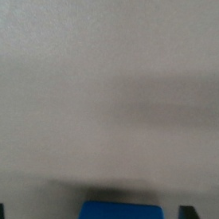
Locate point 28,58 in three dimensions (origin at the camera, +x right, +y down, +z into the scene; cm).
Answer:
(-4.7, -2.9, 17.8)

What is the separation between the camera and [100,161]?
0.18 metres

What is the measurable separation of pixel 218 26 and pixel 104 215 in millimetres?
121

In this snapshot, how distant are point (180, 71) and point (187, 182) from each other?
2.59 inches

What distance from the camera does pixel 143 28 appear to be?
168 millimetres

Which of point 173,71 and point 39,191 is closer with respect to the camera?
point 173,71

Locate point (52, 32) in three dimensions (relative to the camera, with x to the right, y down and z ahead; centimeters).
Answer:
(-3.2, -4.4, 17.4)

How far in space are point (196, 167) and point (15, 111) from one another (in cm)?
11.2

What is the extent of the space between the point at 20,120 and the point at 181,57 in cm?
10.1

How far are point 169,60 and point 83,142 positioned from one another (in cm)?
6.9

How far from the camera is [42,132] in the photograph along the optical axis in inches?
7.30

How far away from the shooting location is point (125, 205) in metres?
0.19

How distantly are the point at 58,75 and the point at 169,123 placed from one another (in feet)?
0.23

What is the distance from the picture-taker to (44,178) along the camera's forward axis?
19.1 centimetres

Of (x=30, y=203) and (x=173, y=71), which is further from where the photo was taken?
(x=30, y=203)

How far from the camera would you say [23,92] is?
182mm

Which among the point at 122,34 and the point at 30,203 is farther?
the point at 30,203

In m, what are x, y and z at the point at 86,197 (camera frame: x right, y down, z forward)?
(-0.014, 0.054, 0.191)

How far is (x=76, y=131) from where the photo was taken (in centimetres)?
18.3

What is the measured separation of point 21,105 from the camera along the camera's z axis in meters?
0.18

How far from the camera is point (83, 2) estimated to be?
0.17 metres
